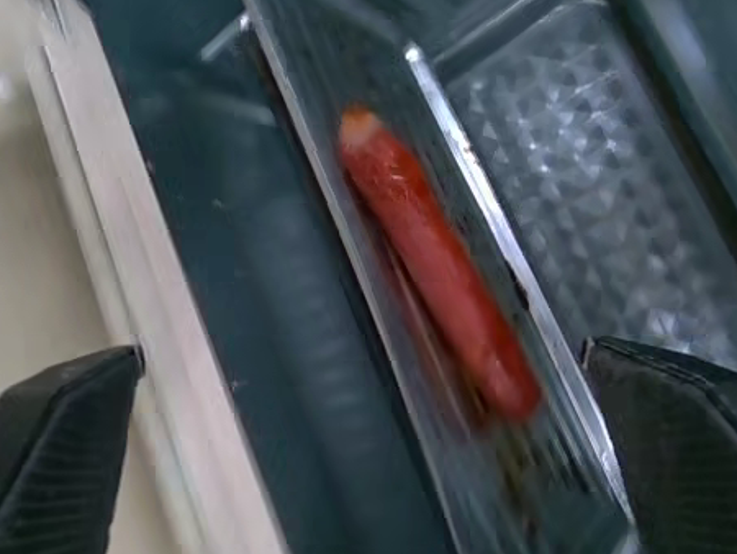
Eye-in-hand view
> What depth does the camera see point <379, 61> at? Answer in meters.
0.253
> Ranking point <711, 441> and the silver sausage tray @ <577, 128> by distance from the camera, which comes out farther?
silver sausage tray @ <577, 128>
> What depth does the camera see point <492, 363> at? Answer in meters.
0.189
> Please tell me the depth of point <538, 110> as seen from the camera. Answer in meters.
0.277
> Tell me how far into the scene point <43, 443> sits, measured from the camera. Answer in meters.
0.065
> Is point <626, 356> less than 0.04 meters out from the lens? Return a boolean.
false
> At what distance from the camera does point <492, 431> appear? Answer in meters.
0.195
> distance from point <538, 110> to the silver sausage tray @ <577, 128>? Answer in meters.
0.018
